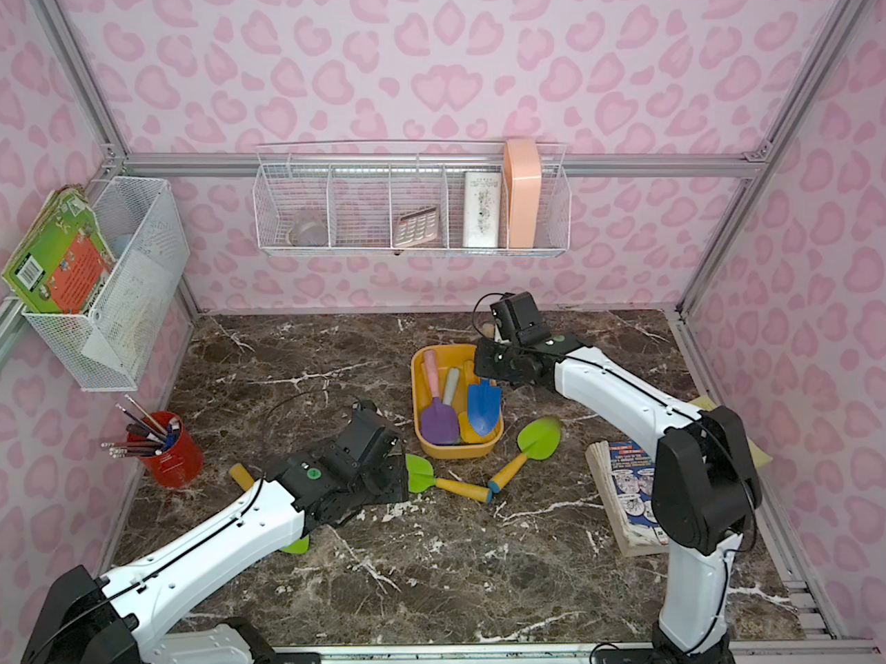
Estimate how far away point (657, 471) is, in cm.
53.5
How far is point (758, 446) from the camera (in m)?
0.999
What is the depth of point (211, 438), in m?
1.023
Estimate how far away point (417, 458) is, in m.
0.980
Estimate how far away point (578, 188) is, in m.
1.038
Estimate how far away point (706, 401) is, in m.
1.068
